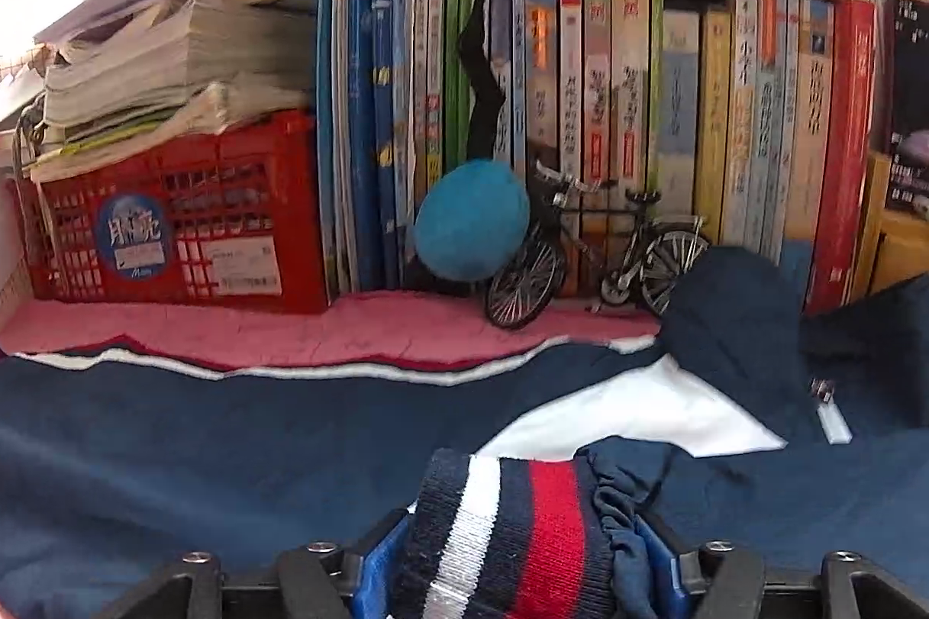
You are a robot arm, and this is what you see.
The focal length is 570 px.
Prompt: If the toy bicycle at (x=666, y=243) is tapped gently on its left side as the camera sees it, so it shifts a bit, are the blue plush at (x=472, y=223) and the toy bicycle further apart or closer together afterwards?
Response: further apart

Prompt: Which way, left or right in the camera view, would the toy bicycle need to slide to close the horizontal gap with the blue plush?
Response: left

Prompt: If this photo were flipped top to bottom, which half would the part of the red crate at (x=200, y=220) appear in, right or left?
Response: left

